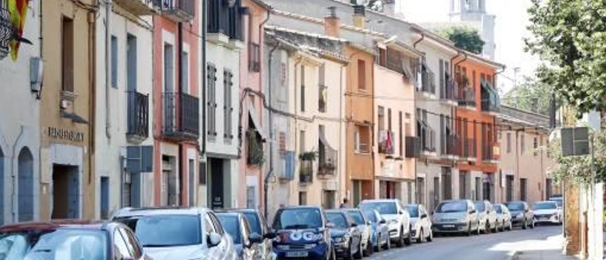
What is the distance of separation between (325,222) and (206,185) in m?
8.63

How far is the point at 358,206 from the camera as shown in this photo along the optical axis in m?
49.2

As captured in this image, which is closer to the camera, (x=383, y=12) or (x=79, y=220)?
(x=79, y=220)

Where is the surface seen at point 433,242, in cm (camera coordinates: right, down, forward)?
(510, 438, 5564)

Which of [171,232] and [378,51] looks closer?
[171,232]

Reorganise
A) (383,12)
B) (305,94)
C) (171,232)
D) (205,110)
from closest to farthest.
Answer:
(171,232), (205,110), (305,94), (383,12)

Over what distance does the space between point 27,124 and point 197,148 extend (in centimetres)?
1509

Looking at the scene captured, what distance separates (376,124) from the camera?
64.8 m

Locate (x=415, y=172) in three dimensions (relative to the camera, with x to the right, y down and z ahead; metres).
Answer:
(5.59, 2.13, 70.90)

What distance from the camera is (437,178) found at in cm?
7572

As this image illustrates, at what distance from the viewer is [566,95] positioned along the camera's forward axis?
2365 cm

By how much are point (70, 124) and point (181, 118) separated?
8.84 m

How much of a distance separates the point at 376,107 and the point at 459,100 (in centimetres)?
1501

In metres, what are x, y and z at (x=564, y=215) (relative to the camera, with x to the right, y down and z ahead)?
(7.92, 2.60, 43.25)

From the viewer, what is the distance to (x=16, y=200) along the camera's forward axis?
25.9 metres

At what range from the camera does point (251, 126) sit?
47.7 meters

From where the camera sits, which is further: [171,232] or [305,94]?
[305,94]

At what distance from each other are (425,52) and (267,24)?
18.5 m

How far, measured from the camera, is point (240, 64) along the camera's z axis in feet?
152

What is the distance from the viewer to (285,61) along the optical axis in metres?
51.9

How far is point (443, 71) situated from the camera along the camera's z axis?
76796 mm

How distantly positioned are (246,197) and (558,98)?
784 inches

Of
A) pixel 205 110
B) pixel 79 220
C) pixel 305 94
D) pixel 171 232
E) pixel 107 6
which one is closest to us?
pixel 79 220
